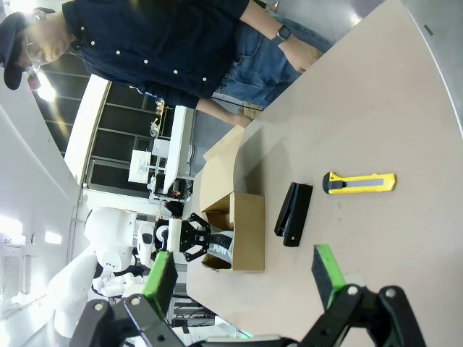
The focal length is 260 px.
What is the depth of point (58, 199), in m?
3.940
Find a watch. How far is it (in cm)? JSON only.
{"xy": [283, 34], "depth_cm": 62.6}
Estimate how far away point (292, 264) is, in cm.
48.7
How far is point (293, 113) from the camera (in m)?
0.571
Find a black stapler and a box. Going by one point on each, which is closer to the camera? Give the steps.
Black stapler: at (294, 209), depth: about 46.6 cm
Box: at (240, 218), depth: about 59.4 cm
Comparison: 46.6 < 59.4
Closer to the camera: black stapler
